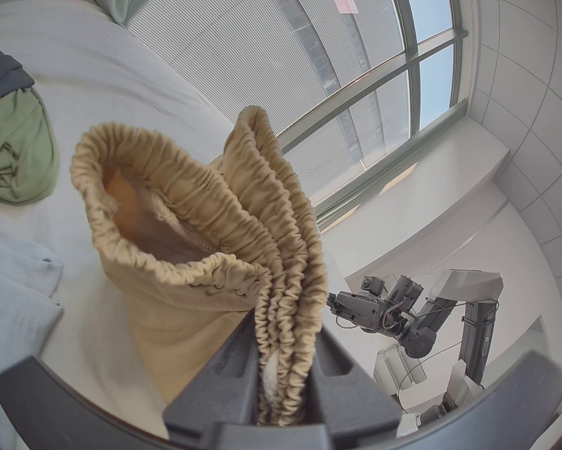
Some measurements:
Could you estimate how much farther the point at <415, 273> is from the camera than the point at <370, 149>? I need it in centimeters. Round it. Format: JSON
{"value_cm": 40}
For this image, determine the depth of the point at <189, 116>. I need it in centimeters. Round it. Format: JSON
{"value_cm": 49}
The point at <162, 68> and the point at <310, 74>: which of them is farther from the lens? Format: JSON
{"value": "point at <310, 74>"}
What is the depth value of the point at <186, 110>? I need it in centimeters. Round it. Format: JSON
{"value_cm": 49}
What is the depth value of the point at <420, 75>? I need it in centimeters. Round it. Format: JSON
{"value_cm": 116}
